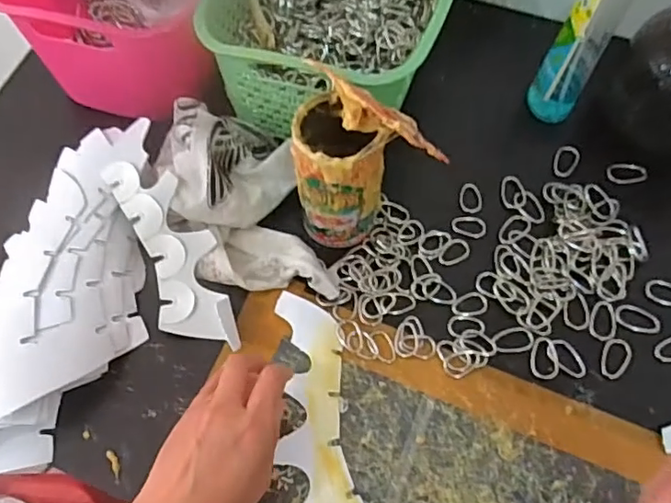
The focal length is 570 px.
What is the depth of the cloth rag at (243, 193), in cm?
49.1
